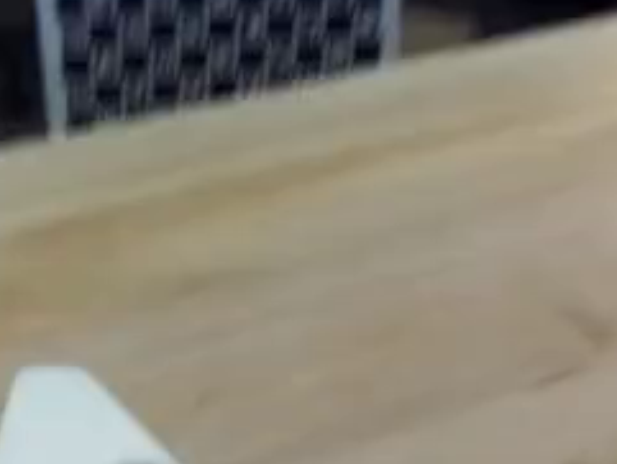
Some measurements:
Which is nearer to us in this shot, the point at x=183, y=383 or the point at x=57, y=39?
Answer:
The point at x=183, y=383 is closest.
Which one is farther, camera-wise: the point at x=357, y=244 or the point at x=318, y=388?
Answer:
The more distant is the point at x=357, y=244.
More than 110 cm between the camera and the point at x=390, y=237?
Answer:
no
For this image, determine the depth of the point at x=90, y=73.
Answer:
Roughly 160.5 cm.
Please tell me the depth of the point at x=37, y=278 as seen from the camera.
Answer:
Approximately 52.0 cm.
